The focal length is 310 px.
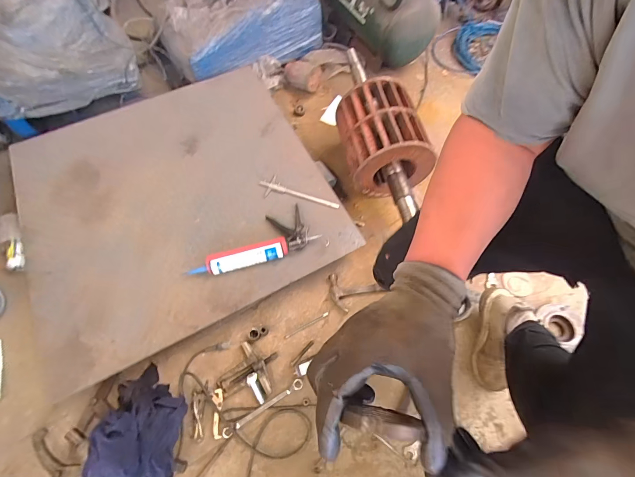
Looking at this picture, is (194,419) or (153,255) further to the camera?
(153,255)

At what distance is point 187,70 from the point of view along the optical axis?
4.346ft

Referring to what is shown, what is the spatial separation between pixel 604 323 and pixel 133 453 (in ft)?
3.12

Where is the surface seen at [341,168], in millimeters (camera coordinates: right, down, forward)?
(98, -283, 1255)

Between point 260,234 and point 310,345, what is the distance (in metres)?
0.39

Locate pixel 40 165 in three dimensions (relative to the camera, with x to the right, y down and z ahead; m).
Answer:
(-0.982, -0.261, 1.101)

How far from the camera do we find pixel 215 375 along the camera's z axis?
36.36 inches

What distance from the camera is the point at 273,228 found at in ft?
3.30

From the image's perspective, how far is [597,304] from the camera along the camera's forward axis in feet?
1.54

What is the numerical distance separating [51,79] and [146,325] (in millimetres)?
951

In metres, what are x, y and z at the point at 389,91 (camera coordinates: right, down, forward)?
(0.261, -0.527, 1.115)

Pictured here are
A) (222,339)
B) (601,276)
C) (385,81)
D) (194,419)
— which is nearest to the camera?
(601,276)

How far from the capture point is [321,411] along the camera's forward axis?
24.4 cm

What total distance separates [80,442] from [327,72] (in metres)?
1.61

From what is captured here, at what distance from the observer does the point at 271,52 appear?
54.78 inches

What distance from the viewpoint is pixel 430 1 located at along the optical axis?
128.7cm

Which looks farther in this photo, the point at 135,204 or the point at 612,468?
the point at 135,204

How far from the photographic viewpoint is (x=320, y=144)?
135.4 cm

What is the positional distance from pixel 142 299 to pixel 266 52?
1.15 meters

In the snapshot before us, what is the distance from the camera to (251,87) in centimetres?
132.2

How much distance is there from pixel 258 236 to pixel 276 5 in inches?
37.12

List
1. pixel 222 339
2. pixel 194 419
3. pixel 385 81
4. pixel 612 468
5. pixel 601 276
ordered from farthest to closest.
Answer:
pixel 385 81, pixel 222 339, pixel 194 419, pixel 601 276, pixel 612 468

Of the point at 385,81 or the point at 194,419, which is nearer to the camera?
the point at 194,419
